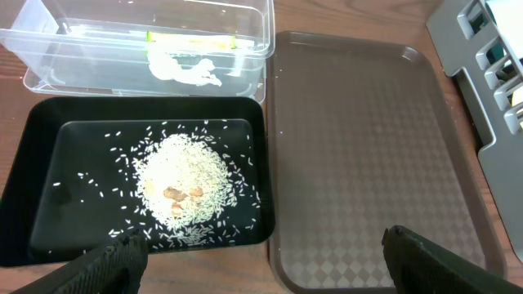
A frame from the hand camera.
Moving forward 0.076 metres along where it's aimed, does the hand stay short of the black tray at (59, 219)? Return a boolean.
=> true
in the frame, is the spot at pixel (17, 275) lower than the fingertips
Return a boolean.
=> true
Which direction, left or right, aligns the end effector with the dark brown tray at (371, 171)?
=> right
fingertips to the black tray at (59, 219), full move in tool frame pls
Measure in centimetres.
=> left 22.5, down 12.7, forward 15.4
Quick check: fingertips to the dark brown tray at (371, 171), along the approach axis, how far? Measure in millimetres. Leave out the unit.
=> 252
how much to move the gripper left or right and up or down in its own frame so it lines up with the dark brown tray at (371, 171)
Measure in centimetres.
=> right 15.3, down 12.3
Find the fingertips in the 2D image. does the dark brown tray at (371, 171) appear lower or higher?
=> higher
